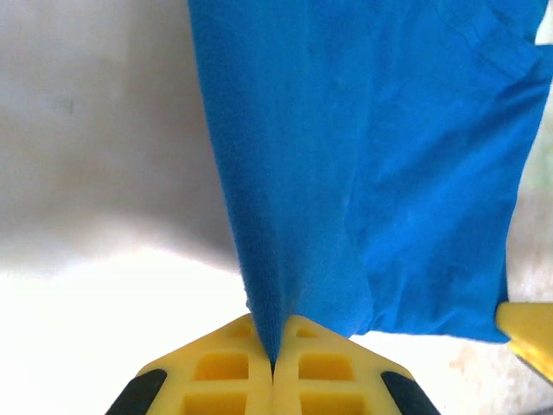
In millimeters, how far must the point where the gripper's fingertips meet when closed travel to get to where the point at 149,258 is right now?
65

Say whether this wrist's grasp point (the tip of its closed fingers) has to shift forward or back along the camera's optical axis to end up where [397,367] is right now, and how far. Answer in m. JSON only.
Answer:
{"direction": "back", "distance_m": 0.028}

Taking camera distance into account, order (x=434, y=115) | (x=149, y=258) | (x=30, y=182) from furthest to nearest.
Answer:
(x=434, y=115), (x=149, y=258), (x=30, y=182)

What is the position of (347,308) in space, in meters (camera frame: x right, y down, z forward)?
(0.040, 0.051, 0.175)

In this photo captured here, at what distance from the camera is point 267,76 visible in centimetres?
13.4

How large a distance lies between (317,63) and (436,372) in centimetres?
24.6

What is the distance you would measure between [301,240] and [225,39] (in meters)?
0.09

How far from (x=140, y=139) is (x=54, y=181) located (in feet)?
0.10

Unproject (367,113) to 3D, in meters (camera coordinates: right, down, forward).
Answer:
(0.048, -0.048, 0.169)

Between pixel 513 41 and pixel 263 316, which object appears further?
pixel 513 41

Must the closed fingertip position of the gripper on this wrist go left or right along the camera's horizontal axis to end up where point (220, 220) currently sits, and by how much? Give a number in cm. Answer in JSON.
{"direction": "left", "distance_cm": 2.2}

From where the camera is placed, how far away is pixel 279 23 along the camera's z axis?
0.440 ft

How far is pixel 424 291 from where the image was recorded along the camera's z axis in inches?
8.29

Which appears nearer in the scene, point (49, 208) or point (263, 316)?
point (263, 316)

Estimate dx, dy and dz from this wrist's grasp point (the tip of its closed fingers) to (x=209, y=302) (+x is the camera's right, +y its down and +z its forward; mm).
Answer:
(-28, 6, 57)

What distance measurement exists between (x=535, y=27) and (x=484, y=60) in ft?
0.18

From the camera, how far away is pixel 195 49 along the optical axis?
12.4cm

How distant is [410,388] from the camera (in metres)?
0.06

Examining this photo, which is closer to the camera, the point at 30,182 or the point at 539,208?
the point at 30,182

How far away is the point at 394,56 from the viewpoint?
0.17m

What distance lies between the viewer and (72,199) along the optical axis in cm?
11.6

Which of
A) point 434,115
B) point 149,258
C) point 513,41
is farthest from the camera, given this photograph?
point 513,41

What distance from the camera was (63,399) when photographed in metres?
0.13

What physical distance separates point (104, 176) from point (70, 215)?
18 millimetres

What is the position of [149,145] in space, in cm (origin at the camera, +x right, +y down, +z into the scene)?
(-4.5, -2.4, 12.6)

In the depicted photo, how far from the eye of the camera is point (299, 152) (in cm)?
14.9

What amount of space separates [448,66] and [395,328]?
0.516ft
